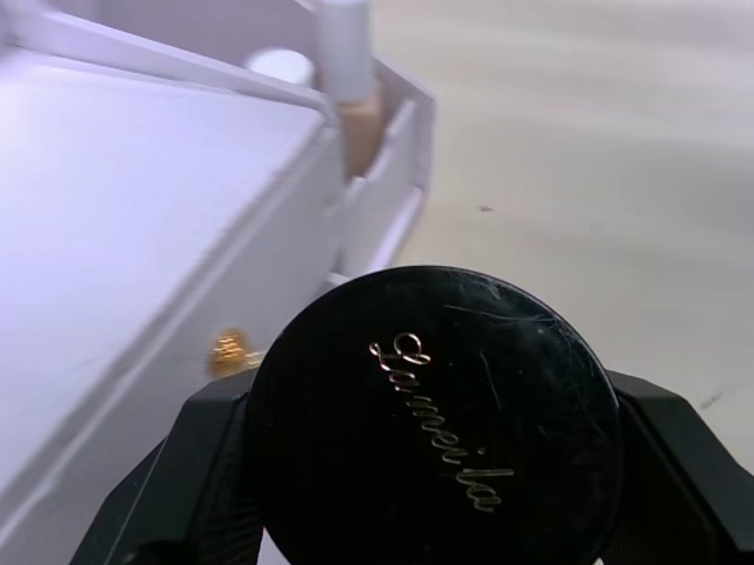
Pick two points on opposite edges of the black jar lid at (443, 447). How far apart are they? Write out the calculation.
True span ≈ 4.7 cm
Edge pixels: (258, 479), (617, 419)
Span in the image = √((617 - 258)² + (479 - 419)²) = 364 px
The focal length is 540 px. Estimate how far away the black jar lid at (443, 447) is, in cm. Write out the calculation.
Depth = focal length · true span / span in the image = 540 · 4.7 / 364 = 7.0 cm
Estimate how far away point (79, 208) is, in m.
0.143
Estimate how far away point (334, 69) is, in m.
0.244
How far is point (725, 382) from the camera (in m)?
0.234
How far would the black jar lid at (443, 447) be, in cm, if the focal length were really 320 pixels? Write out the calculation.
Depth = focal length · true span / span in the image = 320 · 4.7 / 364 = 4.1 cm
